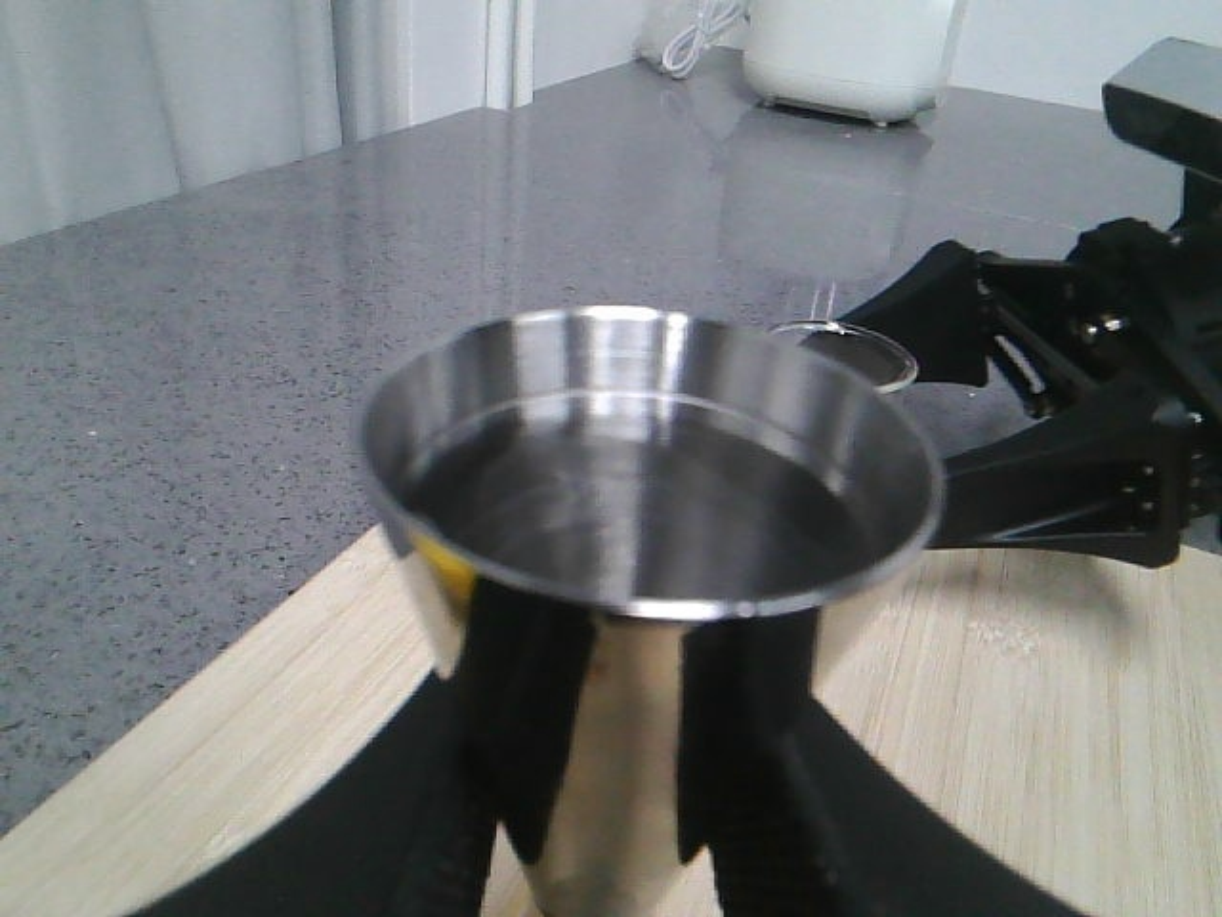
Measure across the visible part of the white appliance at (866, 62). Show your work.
Actual span ~ 20.2 cm
Endpoints: (743, 62), (949, 62)
Span in the image = 949 - 743 = 206 px
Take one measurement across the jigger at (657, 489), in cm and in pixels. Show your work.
Actual span ~ 4.6 cm
Endpoints: (595, 307), (757, 776)
Span in the image = sqrt((757 - 595)**2 + (776 - 307)**2) = 496 px
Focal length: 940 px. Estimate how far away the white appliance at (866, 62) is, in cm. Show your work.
Depth = focal length * actual span / span in the image = 940 * 20.2 / 206 = 92.2 cm
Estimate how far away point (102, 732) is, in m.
0.240
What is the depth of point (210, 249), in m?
0.521
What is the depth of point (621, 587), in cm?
9.8
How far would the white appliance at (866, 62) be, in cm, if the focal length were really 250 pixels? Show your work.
Depth = focal length * actual span / span in the image = 250 * 20.2 / 206 = 24.5 cm
